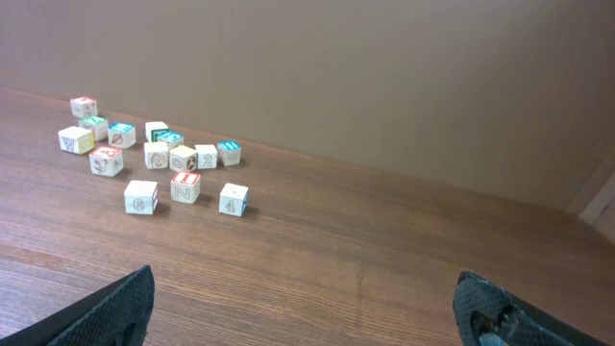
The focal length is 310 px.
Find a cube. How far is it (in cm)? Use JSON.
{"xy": [139, 192], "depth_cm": 36.3}
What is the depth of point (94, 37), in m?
0.573
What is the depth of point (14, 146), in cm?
45.0
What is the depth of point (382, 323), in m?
0.304
